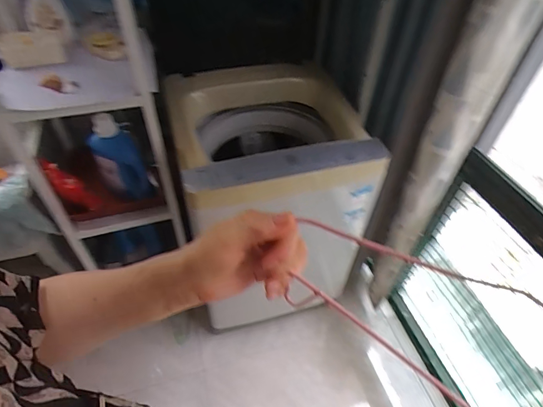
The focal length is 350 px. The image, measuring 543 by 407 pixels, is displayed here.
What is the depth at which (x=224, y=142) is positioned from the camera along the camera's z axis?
4.098 ft

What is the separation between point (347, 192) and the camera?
953 mm

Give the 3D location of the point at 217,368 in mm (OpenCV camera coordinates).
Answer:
(-208, 631, 1348)

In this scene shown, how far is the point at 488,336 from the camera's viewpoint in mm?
1054

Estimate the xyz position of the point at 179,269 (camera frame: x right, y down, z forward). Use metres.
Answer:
(-0.081, 0.058, 0.312)

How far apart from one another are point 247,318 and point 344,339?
0.407 meters

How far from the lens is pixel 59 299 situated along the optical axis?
1.199 ft

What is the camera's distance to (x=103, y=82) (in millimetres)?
855

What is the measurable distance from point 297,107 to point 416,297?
0.934m

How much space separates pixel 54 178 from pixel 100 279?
0.855 meters

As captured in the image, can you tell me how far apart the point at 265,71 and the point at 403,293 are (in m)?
1.033

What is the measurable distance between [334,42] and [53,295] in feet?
3.733

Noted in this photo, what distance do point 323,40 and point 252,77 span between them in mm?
320

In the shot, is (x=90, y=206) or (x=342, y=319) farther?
(x=342, y=319)

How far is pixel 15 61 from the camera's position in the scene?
101.4 centimetres

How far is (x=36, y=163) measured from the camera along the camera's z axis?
0.911 meters

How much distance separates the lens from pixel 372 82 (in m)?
1.067

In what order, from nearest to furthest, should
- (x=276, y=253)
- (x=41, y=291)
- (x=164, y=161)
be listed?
1. (x=276, y=253)
2. (x=41, y=291)
3. (x=164, y=161)

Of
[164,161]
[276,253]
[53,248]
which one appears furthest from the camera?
[164,161]

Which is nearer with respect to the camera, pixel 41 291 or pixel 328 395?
pixel 41 291

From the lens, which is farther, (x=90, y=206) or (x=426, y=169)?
(x=90, y=206)

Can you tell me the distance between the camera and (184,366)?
133.3cm

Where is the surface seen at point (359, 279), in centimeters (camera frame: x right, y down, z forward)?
(38.9, 33.6, 155.3)
